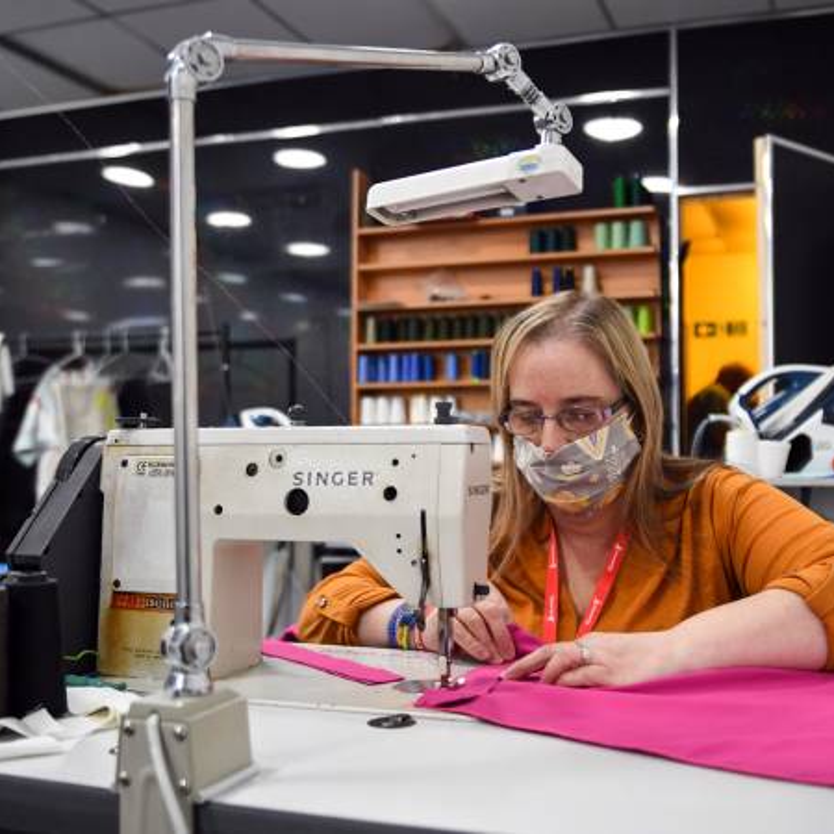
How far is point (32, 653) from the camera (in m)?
0.970
